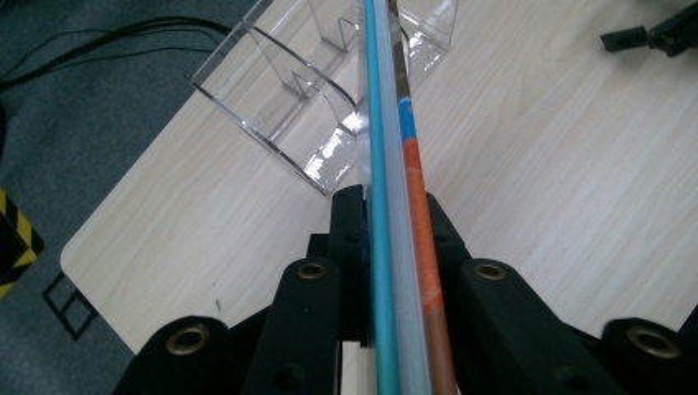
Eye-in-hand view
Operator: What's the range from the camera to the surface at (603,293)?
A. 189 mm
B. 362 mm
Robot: B
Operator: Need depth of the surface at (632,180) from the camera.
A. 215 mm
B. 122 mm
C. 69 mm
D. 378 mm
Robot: D
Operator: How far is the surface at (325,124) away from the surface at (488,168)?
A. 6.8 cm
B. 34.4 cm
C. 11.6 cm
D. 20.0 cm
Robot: D
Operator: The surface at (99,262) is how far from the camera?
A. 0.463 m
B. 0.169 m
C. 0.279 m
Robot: A
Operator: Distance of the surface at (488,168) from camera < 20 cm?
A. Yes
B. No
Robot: B
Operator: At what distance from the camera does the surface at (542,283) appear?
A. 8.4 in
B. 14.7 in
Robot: B
